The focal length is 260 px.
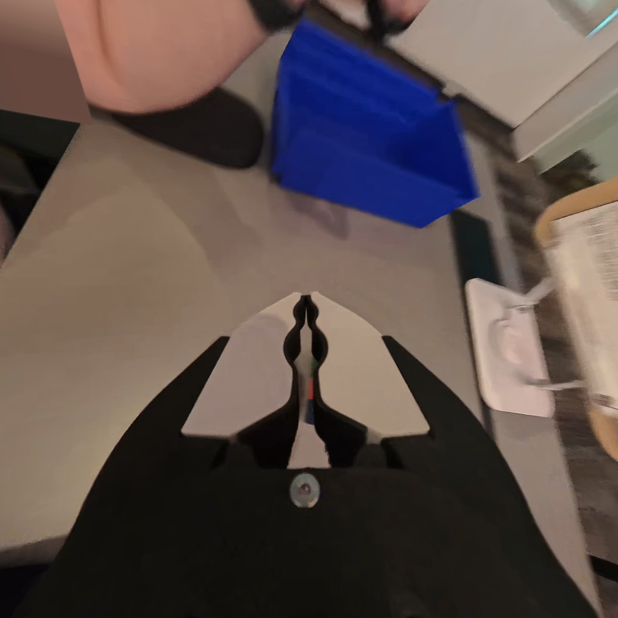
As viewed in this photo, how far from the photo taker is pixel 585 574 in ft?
1.220

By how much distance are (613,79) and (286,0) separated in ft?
11.368

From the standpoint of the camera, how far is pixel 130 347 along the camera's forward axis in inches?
9.70

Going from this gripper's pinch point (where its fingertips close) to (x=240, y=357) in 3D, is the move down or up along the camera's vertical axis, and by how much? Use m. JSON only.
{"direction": "down", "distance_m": 0.023}

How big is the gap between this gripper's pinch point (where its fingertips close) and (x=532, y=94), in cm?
372.2

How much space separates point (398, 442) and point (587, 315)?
396mm

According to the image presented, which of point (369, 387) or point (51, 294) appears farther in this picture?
point (51, 294)

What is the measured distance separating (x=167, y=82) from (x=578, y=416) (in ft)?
8.253

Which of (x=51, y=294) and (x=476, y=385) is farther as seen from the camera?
(x=476, y=385)

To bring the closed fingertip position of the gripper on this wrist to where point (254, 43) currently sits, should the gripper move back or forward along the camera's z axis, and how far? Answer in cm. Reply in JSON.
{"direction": "forward", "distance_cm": 9.2}

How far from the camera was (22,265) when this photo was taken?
0.768ft

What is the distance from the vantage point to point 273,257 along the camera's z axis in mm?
336

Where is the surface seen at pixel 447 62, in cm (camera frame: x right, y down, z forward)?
(121.3, -215.4, 226.4)

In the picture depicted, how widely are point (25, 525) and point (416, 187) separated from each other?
0.509 m

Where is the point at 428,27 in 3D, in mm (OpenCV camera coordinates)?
(953, -2245, 2066)

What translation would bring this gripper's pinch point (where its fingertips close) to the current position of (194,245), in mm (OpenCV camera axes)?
(-132, -67, 155)

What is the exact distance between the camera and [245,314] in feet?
0.979

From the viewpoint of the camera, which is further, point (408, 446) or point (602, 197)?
point (602, 197)

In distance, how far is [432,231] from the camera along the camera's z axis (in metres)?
0.480

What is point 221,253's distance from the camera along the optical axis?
311 millimetres

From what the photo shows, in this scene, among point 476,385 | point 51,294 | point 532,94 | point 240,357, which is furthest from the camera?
point 532,94

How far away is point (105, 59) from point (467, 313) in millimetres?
571

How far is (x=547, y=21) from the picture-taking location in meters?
2.010

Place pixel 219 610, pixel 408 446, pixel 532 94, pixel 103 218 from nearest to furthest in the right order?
pixel 219 610, pixel 408 446, pixel 103 218, pixel 532 94

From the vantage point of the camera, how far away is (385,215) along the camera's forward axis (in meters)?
0.428

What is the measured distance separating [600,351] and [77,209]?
58.6cm

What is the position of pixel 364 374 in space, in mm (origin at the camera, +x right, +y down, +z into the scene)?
(17, 20, 81)
